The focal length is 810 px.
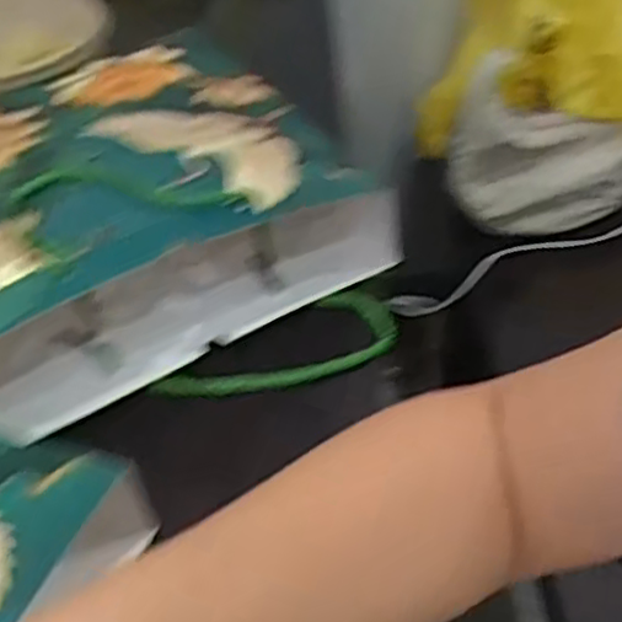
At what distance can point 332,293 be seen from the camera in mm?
473

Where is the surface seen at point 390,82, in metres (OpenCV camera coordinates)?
(0.117, -0.336, 1.206)

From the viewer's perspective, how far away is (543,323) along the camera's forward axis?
46.13 inches

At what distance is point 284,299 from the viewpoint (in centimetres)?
47.0

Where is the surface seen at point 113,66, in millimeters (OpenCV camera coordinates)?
(-130, -160, 542)

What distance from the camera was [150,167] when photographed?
447 millimetres

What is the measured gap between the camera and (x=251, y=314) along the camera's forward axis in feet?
1.513

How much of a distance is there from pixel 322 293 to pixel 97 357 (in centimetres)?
13.1

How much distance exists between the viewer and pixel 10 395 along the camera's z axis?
41.4 cm

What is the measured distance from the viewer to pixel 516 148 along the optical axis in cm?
92.0

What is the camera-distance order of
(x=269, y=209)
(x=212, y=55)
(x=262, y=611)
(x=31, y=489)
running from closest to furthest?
(x=262, y=611) < (x=31, y=489) < (x=269, y=209) < (x=212, y=55)

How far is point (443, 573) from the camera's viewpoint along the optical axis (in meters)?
0.298

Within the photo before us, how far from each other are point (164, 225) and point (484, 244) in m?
0.671

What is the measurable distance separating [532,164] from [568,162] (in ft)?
0.147

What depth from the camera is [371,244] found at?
49.3 centimetres

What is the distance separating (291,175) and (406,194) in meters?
0.565

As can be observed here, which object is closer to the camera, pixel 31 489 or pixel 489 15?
pixel 31 489

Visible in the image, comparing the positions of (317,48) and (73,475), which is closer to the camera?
(73,475)

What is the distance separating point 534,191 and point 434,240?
0.134 meters

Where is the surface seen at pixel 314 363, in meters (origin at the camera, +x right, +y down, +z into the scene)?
(0.002, 0.028, 0.432)

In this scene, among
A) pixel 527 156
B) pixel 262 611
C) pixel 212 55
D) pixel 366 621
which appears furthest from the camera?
pixel 527 156

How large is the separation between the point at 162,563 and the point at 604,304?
0.980 metres

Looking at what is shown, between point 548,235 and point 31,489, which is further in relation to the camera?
point 548,235
